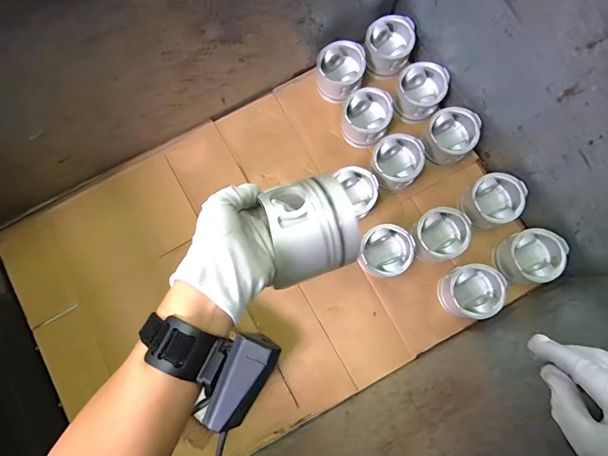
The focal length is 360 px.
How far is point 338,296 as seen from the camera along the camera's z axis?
0.756 metres

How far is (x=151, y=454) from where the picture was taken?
24.6 centimetres

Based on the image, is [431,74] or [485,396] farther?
[431,74]

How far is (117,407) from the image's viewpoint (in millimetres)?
245

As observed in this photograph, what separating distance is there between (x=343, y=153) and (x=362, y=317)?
0.362 metres

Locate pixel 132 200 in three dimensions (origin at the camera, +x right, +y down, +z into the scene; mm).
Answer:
(-389, -62, 815)

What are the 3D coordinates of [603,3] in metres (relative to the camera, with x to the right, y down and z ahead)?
(0.356, -0.267, 0.425)

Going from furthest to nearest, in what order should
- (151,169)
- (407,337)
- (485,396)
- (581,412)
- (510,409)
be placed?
(151,169), (407,337), (485,396), (510,409), (581,412)

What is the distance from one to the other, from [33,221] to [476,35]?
0.990 metres

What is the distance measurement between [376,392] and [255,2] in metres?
0.721

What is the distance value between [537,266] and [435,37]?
1.634 feet

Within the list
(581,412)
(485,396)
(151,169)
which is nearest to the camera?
(581,412)

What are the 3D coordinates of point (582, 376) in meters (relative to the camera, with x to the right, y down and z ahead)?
(0.224, 0.120, 0.287)

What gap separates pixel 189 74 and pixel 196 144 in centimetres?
17.5

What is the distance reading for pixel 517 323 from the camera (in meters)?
0.633

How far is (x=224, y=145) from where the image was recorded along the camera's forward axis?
2.675 feet

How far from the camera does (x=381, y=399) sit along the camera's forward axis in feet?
2.035

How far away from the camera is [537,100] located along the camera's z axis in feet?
1.894

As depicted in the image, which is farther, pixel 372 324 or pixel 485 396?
pixel 372 324

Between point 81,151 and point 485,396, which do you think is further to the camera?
point 81,151

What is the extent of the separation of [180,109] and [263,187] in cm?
24.1

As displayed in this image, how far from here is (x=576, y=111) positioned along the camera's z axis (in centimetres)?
52.5

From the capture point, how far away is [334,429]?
1.992 ft
